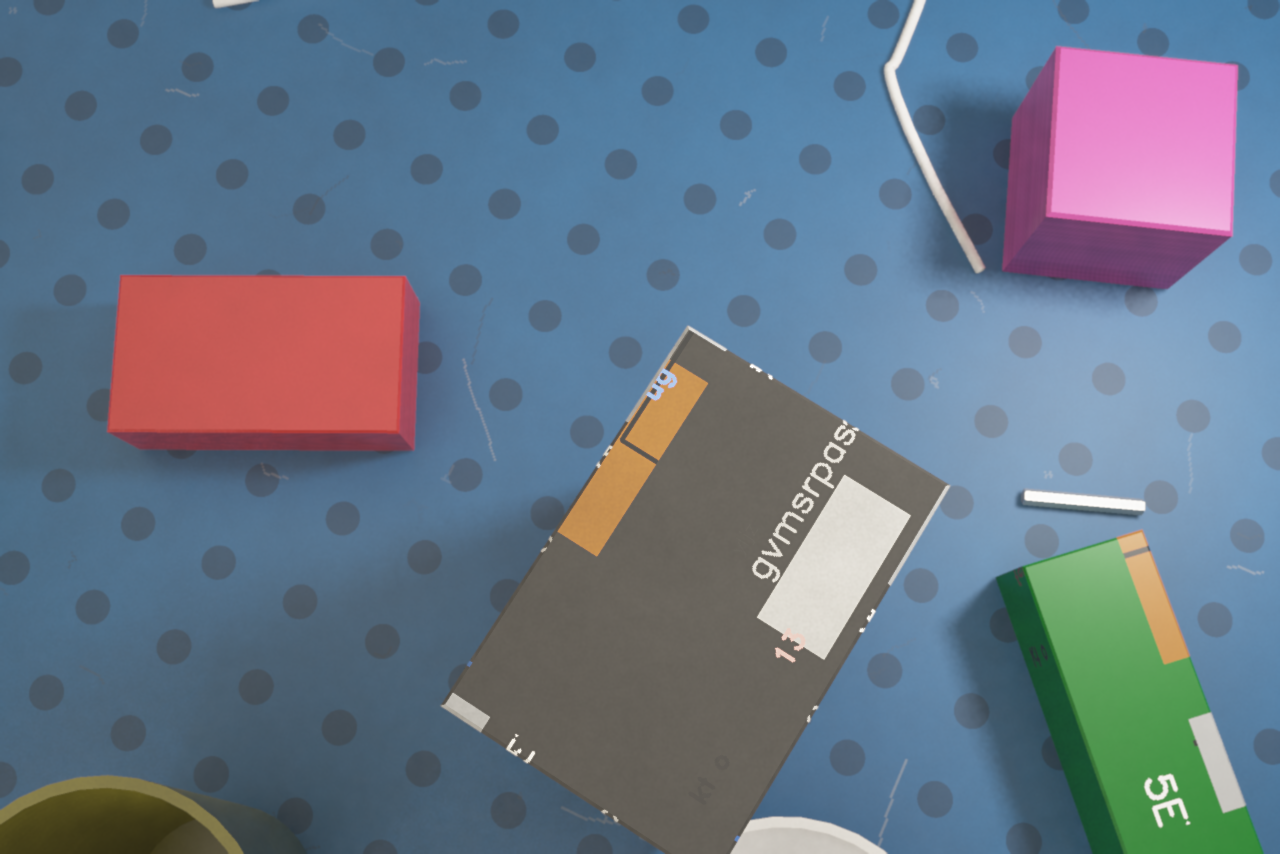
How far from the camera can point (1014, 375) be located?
478 millimetres

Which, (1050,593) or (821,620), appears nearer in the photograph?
(821,620)

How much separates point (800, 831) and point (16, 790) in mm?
249

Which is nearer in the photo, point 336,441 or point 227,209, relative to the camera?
point 336,441

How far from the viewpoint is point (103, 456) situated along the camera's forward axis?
47.4cm

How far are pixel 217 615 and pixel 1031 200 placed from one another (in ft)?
0.973

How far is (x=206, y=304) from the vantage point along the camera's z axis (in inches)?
17.80

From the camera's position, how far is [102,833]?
0.402 metres

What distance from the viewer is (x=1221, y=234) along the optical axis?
43.0cm

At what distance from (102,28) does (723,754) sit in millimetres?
367

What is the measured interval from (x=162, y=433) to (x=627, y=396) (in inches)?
5.92

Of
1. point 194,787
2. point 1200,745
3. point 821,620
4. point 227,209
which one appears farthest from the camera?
point 227,209

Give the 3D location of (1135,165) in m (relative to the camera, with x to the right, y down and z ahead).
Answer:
(0.152, -0.080, 0.433)

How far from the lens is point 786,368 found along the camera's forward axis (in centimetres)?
47.9

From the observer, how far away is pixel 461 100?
1.638 feet

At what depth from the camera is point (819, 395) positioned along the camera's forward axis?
1.566 feet

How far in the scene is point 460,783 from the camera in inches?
17.79

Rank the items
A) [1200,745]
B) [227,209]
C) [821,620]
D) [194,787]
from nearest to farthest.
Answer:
[821,620] < [1200,745] < [194,787] < [227,209]

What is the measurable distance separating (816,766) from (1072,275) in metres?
0.186

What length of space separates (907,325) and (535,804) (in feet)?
0.661

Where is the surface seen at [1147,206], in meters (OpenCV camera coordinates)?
(0.155, -0.067, 0.431)

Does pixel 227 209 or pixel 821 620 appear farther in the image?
pixel 227 209

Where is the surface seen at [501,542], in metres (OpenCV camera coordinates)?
(-0.046, 0.038, 0.468)
